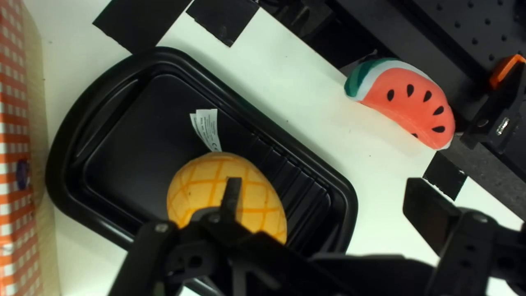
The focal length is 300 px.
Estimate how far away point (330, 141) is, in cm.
30.1
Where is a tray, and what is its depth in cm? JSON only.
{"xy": [135, 135], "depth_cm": 26.1}
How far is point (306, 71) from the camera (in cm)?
29.4
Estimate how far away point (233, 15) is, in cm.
27.9
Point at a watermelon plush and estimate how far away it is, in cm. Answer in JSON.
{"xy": [404, 103], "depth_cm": 26.7}
